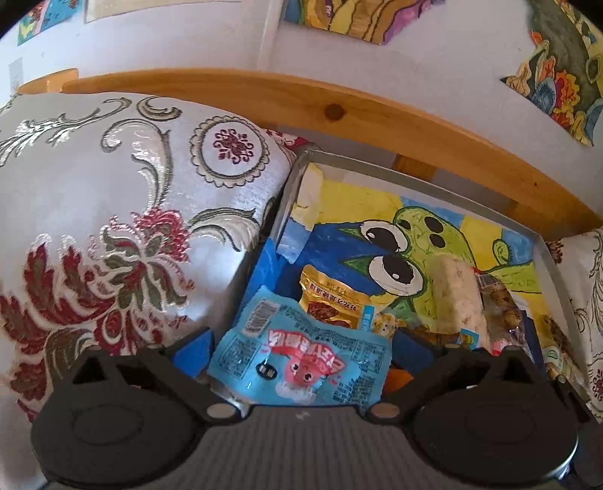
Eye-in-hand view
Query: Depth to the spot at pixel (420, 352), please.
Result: 10.9 cm
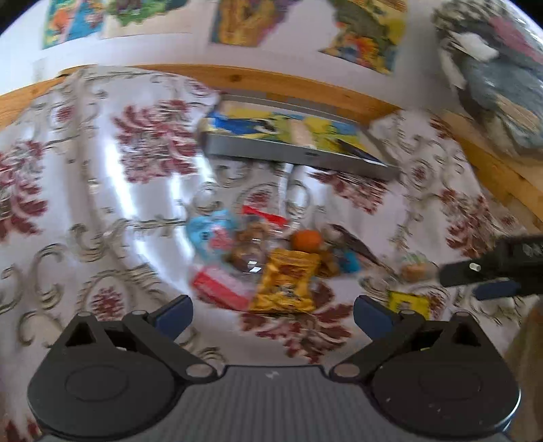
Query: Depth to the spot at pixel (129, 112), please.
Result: 32.4 cm
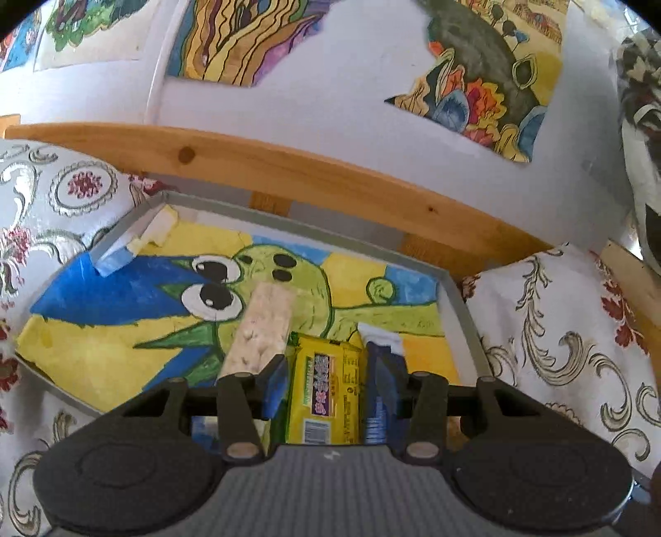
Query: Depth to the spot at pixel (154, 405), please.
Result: 7.7 cm
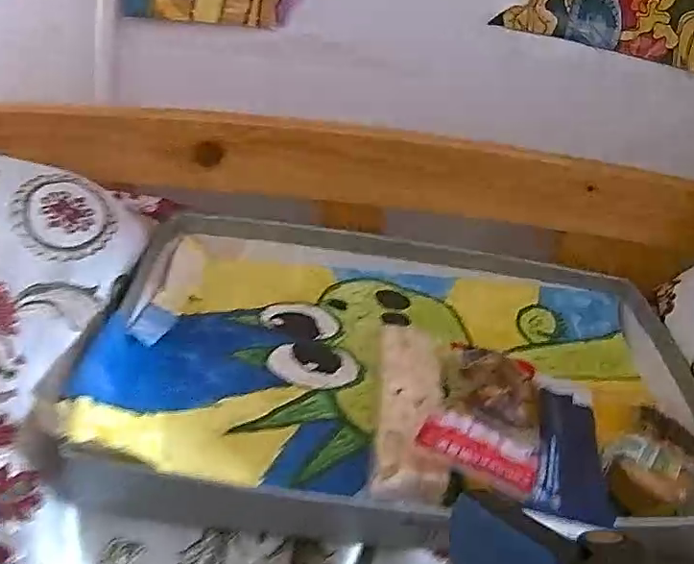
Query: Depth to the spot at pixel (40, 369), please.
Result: 34.0 cm
